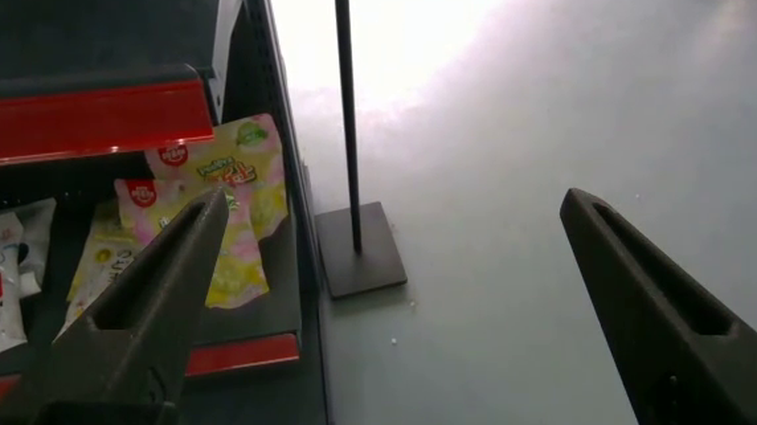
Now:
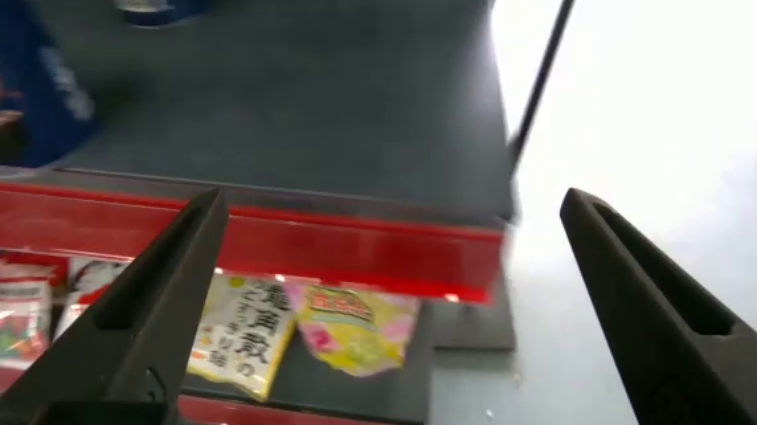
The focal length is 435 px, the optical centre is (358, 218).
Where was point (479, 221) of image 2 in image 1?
[174, 74]
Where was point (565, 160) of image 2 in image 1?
[426, 111]
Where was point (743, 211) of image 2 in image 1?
[572, 125]
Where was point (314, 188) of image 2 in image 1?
[49, 77]
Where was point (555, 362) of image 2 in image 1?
[442, 282]
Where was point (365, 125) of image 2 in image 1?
[99, 34]
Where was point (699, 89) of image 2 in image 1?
[525, 32]
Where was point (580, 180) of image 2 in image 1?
[440, 126]
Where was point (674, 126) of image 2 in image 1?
[510, 66]
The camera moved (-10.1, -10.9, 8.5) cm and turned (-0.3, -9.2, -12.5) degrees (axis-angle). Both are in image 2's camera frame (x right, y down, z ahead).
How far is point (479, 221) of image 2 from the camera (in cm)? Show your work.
In image 1: (174, 74)
Lens distortion: small
Corrected for the turn = (174, 74) rotated by (0.3, 9.2, 12.5) degrees = (284, 51)
Shift in x = 284 - 479 = -195 px
Pixels from centre = 284 - 358 = -74 px
Depth = (focal length × move right - pixels from centre × move ahead) / shift = (435 × (-10.1) - (-74) × 8.5) / (-195) = (-4393.5 - (-629)) / (-195) = -3764.5 / (-195) = 19.3 cm
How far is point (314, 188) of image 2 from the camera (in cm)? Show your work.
In image 1: (49, 77)
Lens distortion: small
Corrected for the turn = (49, 77) rotated by (0.3, 9.2, 12.5) degrees = (177, 36)
Shift in y = 36 - 188 = -152 px
Pixels from centre = 36 - 218 = -182 px
Depth = (focal length × move down - pixels from centre × move ahead) / shift = (435 × (-10.9) - (-182) × 8.5) / (-152) = (-4741.5 - (-1547)) / (-152) = -3194.5 / (-152) = 21.0 cm
